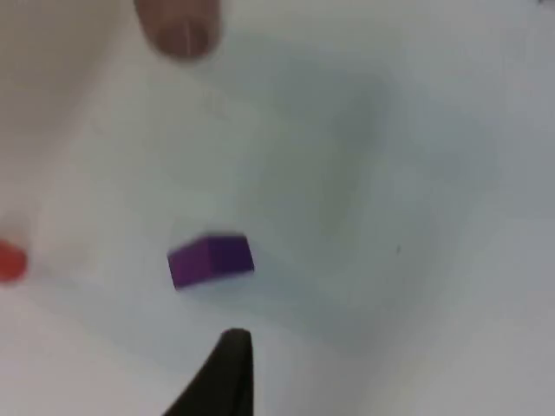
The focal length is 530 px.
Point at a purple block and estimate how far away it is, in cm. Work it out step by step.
Position in the image: (214, 256)
Edge pixels: (170, 267), (249, 248)
Size in the image = √((249 - 170)² + (267 - 248)²) = 81 px
True size ≈ 5.6 cm
Distance = focal length × true size / size in the image = 530 × 5.6 / 81 = 36.6 cm
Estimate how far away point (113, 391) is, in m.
0.332
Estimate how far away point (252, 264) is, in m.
0.371
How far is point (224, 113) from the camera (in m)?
0.414
